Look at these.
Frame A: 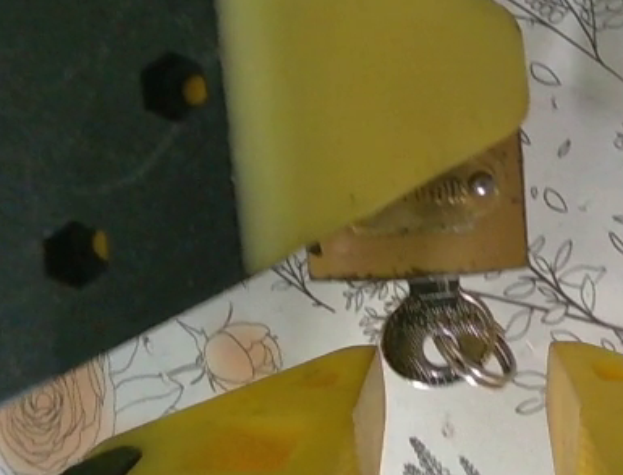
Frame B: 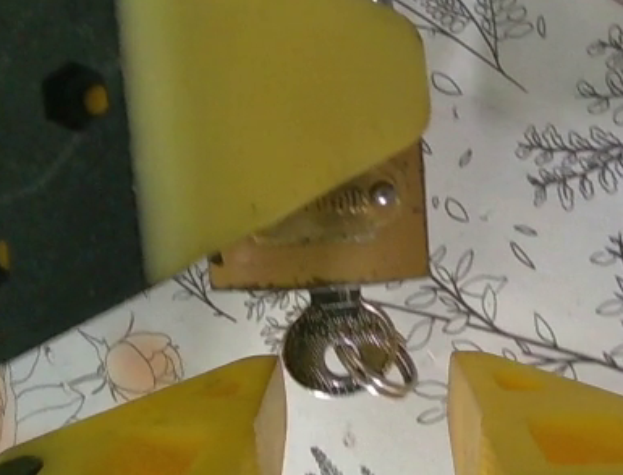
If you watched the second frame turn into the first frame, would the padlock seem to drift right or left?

right

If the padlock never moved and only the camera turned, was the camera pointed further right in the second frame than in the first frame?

yes

